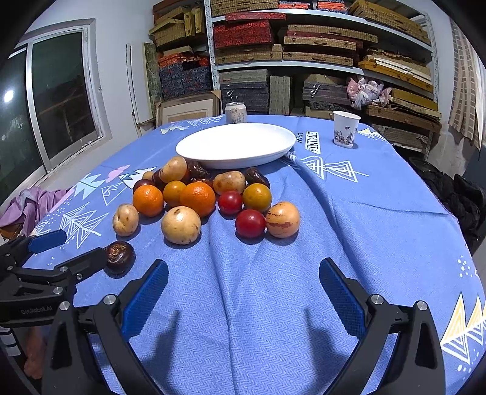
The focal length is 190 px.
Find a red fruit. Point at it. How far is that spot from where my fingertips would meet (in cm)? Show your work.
Where the fingertips would meet: pixel (245, 259), depth ~ 12.9 cm
Red fruit: pixel (250, 223), depth ~ 19.4 cm
Forward = object depth - fingertip depth = 19.4 - 12.9 = 6.5 cm
Right of the fingertips ~ 0.5 cm
Down from the fingertips ~ -2.0 cm
Total distance = sqrt(forward**2 + right**2 + down**2) = sqrt(6.5**2 + 0.5**2 + (-2.0)**2) = 6.8 cm
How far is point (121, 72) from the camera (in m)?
0.989
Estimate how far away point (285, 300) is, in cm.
14.2
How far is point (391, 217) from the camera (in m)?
0.202
